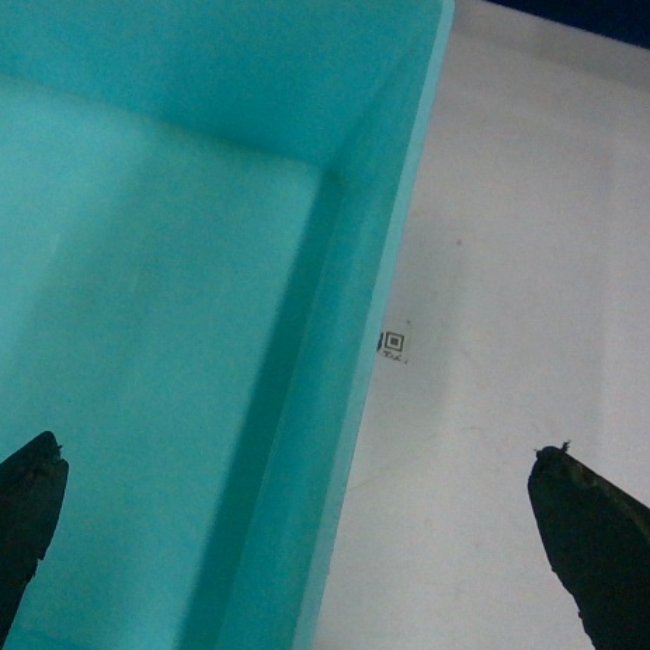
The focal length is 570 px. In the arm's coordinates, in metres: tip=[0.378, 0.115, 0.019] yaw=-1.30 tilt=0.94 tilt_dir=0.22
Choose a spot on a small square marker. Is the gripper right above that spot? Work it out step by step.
Small square marker: at (393, 347)
Going straight down, the gripper lands at: (249, 517)
Offset right in the picture ~ 0.063 m
Offset up in the picture ~ 0.075 m
Picture right, in the arm's axes = (cos(yaw), sin(yaw)) = (cos(-1.30), sin(-1.30)) = (0.267, -0.964)
Picture up, in the arm's axes = (-sin(yaw), cos(yaw)) = (0.964, 0.267)
Move = offset right * picture right + offset up * picture up = 0.063 * (0.267, -0.964) + 0.075 * (0.964, 0.267) = (0.089, -0.041) m
Goal = tip + move = (0.378, 0.115) + (0.089, -0.041) = (0.467, 0.074) m
Length of the move = sqrt(0.089**2 + (-0.041)**2) = 0.098 m
Lined up (within 0.02 m)? 0.098 >= 0.02, so no
